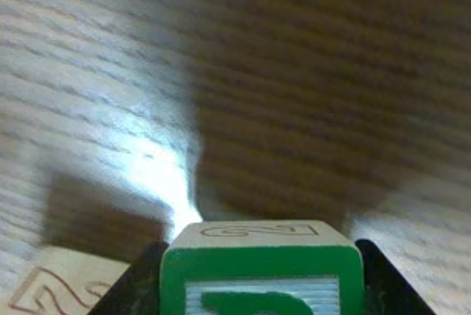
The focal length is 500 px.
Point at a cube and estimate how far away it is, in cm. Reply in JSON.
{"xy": [260, 278], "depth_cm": 7.3}
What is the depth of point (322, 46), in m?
0.095
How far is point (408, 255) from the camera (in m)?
0.108
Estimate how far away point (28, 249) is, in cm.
11.6
